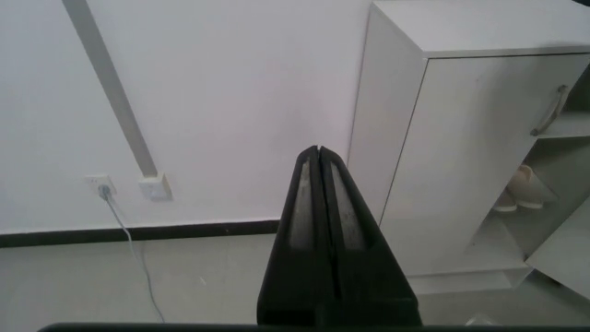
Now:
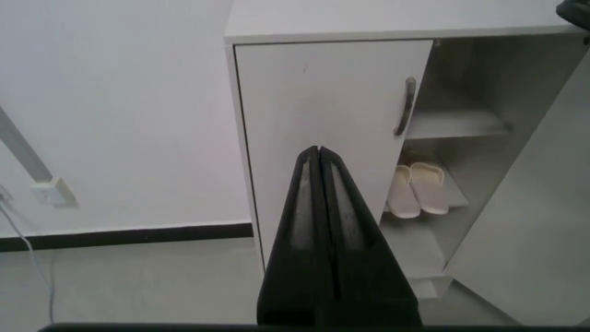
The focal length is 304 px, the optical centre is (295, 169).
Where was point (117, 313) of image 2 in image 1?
[211, 299]
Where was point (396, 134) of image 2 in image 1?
[533, 134]
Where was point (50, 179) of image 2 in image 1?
[156, 174]
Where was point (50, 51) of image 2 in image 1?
[189, 58]
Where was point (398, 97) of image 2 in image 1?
[546, 102]
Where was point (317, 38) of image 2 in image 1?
[500, 53]
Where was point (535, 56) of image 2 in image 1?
out of view
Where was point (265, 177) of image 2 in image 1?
[408, 173]
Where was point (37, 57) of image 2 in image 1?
[176, 64]
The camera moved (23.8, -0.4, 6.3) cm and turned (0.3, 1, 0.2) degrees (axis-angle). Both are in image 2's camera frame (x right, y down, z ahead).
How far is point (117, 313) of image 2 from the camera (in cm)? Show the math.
In image 1: (211, 299)
Lens distortion: small
Corrected for the turn = (211, 299) rotated by (-0.3, -1, -0.2) degrees = (206, 302)
Disparity in x = 206 − 117 = 89 px
Pixels from centre = 206 − 295 = -89 px
Depth = (focal length × move right − pixels from centre × move ahead) ÷ disparity = (304 × 23.8 − (-89) × 6.3) ÷ 89 = (7235.2 − (-560.7)) ÷ 89 = 7795.9 ÷ 89 = 87.6 cm
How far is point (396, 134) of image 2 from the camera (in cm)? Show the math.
In image 1: (533, 134)
Lens distortion: small
Corrected for the turn = (533, 134) rotated by (-0.3, -1, -0.2) degrees = (524, 135)
Disparity in x = 524 − 396 = 128 px
Pixels from centre = 524 − 295 = 229 px
Depth = (focal length × move right − pixels from centre × move ahead) ÷ disparity = (304 × 23.8 − 229 × 6.3) ÷ 128 = (7235.2 − 1442.7) ÷ 128 = 5792.5 ÷ 128 = 45.3 cm
